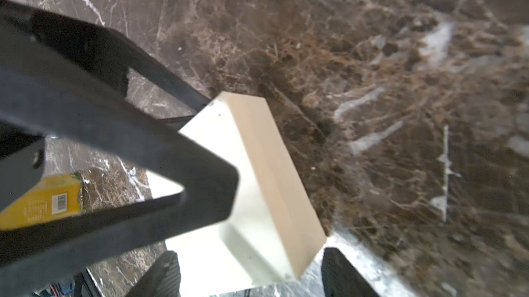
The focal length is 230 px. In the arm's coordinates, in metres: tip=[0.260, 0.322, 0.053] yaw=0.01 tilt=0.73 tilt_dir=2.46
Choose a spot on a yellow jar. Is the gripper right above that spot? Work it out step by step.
Yellow jar: at (45, 204)
Where the gripper would land: (255, 259)
Offset right in the image ~ -0.292 m
Offset up in the image ~ -0.034 m (as if seen from straight overhead; perspective puts the point's pixel above the landing spot)
Image right, in the arm's axes = (cos(yaw), sin(yaw)) = (cos(0.01), sin(0.01)) = (1.000, 0.010)
Image up, in the arm's axes = (-sin(yaw), cos(yaw)) = (-0.010, 1.000)
Move = offset right * image right + offset up * image up = -0.292 * (1.000, 0.010) + (-0.034) * (-0.010, 1.000) = (-0.292, -0.037) m
New position = tip + move = (0.260, 0.322) + (-0.292, -0.037) = (-0.032, 0.285) m
Distance to move = sqrt((-0.292)**2 + (-0.037)**2) = 0.294 m
Lined up (within 0.02 m)? 0.294 >= 0.02, so no
